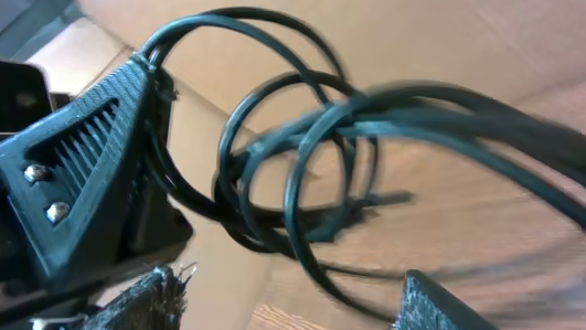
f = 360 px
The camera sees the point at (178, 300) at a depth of 0.091 m.
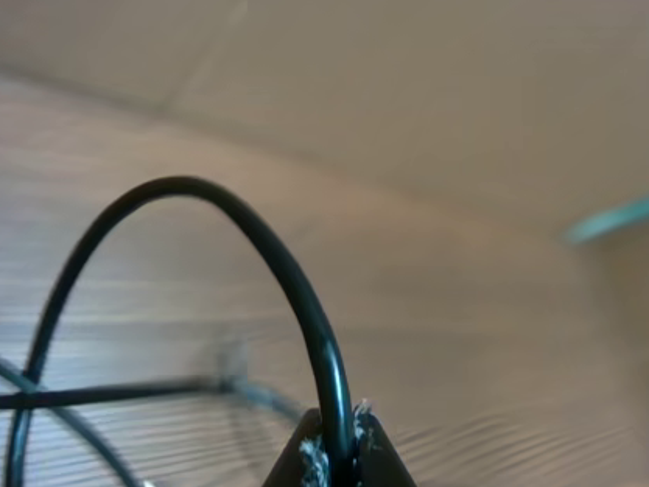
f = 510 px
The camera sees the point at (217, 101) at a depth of 0.392 m.
